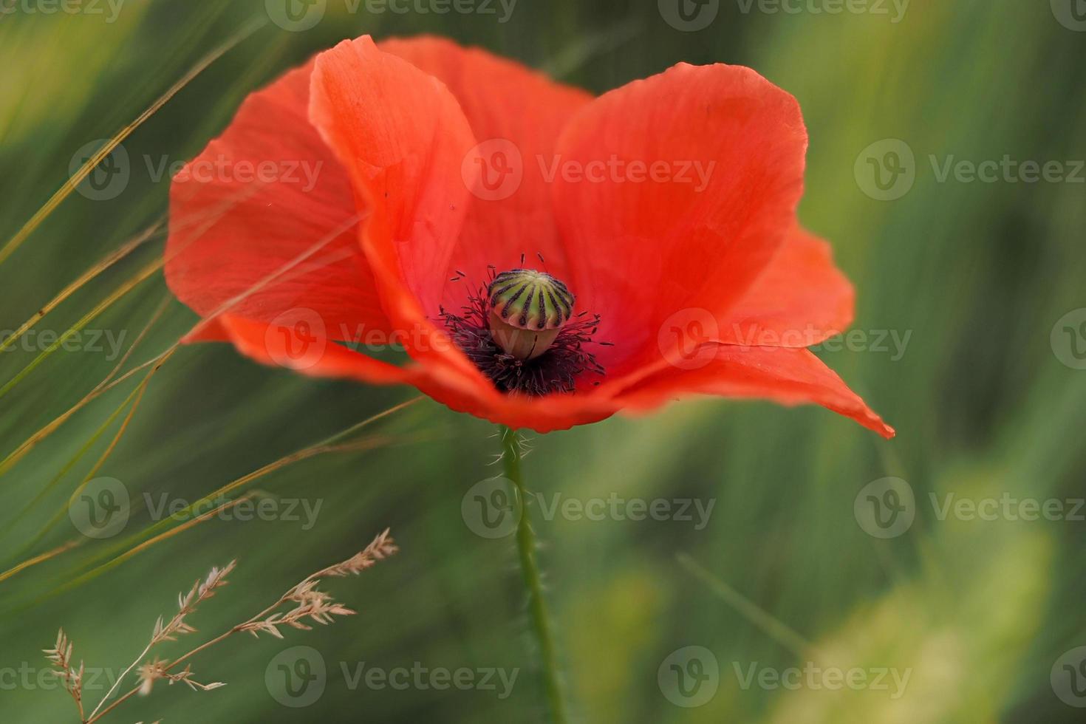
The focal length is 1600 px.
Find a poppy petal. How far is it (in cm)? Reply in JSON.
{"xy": [416, 376], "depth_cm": 15.0}
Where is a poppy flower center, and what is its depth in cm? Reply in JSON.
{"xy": [526, 333], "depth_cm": 18.2}
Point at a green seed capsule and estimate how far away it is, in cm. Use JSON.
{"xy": [528, 310], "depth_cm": 17.5}
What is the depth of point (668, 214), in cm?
18.1
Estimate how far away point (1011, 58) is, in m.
0.236
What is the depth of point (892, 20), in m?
0.231
